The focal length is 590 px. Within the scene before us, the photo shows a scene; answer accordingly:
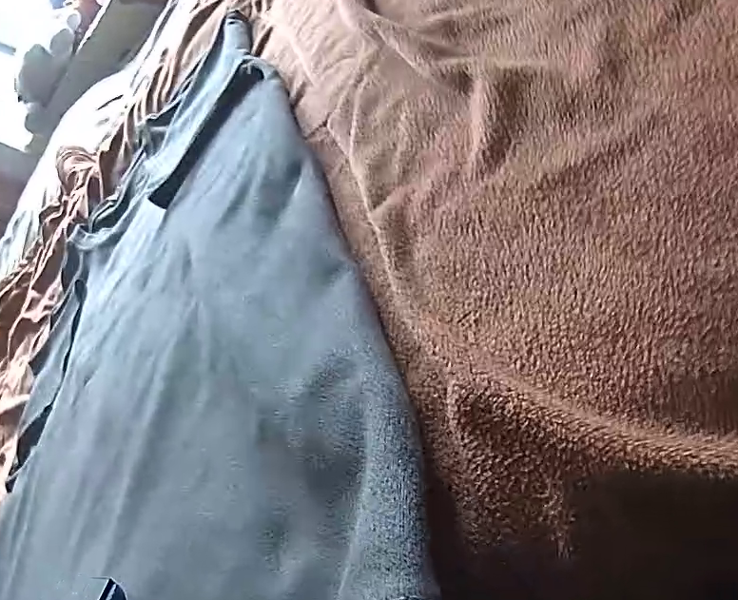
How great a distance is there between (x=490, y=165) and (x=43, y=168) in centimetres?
143.2

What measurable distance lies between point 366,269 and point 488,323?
0.061 m

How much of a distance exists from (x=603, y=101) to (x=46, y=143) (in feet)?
6.331

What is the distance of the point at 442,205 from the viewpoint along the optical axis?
192 mm

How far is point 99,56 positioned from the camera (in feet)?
5.336

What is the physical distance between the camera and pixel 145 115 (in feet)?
2.554

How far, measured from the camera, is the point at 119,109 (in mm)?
1123

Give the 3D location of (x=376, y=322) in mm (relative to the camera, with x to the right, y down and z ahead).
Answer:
(2, 7, 183)

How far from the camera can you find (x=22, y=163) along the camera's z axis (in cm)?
174.1

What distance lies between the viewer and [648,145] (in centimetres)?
13.9

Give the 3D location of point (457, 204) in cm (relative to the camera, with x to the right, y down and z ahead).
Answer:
(2.8, -3.0, 18.8)

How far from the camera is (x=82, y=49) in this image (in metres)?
1.599

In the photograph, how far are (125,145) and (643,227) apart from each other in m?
0.795

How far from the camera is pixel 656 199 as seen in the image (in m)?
0.132

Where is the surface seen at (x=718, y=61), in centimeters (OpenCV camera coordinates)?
(9.1, -6.7, 13.0)

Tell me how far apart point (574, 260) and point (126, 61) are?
1840 millimetres

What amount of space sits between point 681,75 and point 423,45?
0.137 metres

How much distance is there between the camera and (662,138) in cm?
13.6
